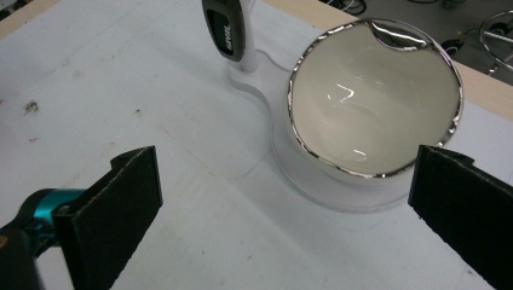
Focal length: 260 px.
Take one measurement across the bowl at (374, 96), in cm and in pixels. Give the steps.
Actual size ≈ 12.3 cm
Edges: (298, 149), (440, 48)
Size in pixels = √((440 − 298)² + (149 − 48)²) = 174 px
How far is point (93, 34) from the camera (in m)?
0.409
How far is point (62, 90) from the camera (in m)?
0.363
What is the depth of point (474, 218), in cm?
6.8
